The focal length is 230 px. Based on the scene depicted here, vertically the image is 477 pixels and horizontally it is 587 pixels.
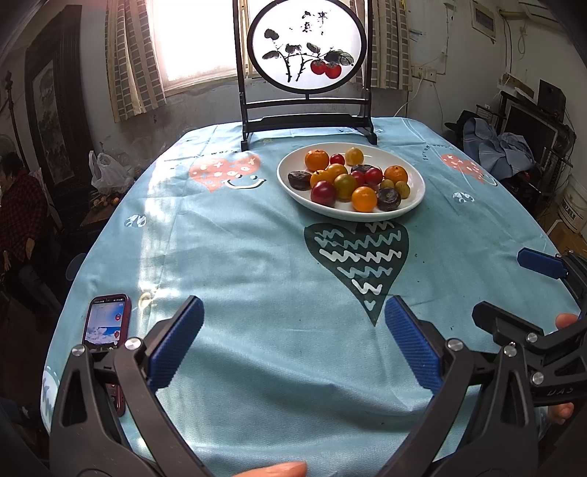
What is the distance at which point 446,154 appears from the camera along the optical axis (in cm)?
48.6

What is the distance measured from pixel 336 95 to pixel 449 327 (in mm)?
1220

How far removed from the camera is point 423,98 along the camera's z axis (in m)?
1.03

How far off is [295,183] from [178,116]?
1110 mm

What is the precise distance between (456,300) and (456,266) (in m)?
0.06

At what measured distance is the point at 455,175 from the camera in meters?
0.40

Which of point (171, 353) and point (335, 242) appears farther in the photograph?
point (335, 242)

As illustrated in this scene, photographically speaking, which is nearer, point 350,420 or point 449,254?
point 350,420

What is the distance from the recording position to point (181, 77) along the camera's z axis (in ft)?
2.95

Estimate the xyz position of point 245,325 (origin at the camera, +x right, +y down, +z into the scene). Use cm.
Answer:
(-4.9, 9.4, 21.2)

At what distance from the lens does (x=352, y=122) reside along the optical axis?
1.879ft

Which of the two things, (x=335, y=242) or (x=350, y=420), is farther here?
(x=335, y=242)

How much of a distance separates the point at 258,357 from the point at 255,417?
0.06 metres

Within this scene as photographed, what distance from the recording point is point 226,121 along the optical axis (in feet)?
3.63

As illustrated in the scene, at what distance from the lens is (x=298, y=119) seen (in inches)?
22.25

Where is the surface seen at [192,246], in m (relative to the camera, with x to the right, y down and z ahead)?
(-0.142, 0.019, 0.292)

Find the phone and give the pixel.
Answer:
(106, 323)

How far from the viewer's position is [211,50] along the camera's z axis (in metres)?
0.84
